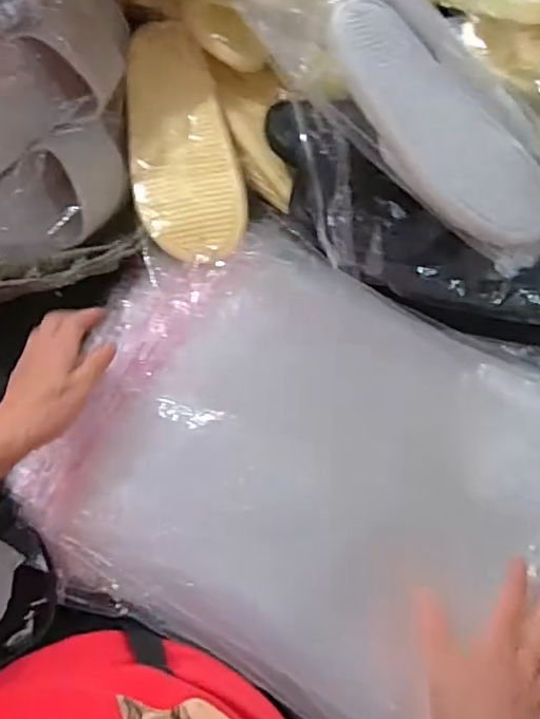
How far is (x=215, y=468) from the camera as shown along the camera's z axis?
1.827 feet

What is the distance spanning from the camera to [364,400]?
1.930ft

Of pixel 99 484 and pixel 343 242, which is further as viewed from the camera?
pixel 343 242

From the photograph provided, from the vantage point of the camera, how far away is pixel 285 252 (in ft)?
1.98

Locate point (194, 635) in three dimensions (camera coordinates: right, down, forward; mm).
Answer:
(-63, 215, 511)

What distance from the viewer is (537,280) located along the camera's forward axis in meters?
0.65

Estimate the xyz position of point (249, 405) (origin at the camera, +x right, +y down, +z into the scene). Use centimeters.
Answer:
(-2.1, 4.1, 58.0)

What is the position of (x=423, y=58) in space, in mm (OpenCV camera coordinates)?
(138, -277, 568)

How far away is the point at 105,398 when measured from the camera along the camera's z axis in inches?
20.85

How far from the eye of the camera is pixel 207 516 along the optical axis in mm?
546

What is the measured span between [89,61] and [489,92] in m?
0.38

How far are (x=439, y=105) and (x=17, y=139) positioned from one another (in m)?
0.39

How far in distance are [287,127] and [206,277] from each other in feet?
0.53

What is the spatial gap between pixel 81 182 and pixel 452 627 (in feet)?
1.60

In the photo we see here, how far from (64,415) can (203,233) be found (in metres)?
0.24

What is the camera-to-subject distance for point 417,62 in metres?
0.57

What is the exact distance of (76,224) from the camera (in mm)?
566

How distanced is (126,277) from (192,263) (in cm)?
8.0

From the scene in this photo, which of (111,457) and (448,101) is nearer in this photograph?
(111,457)

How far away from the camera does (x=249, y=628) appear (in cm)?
52.9

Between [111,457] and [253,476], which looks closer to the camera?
[111,457]
